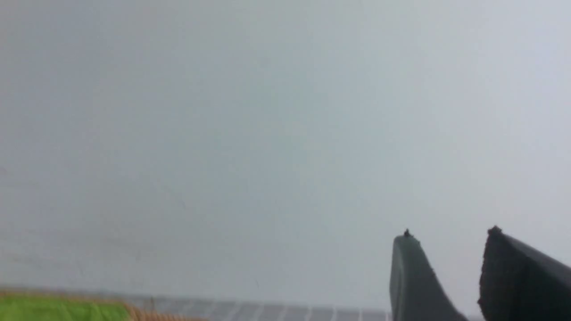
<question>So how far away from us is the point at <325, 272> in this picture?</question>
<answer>Approximately 0.611 m.</answer>
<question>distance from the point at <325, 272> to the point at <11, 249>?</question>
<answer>Approximately 0.515 m.</answer>
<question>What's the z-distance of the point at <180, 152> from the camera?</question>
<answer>Approximately 0.601 m.</answer>
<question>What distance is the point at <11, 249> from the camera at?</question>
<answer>Approximately 0.667 m.</answer>
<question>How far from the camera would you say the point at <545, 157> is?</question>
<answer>Approximately 0.547 m.</answer>
